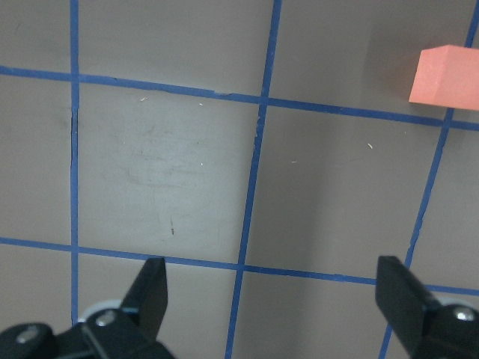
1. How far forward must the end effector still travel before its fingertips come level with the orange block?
Approximately 0.252 metres.
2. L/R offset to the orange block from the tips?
0.202 metres to the right to line up with the orange block.
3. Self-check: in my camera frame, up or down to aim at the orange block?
Shift up, then it points at the orange block.
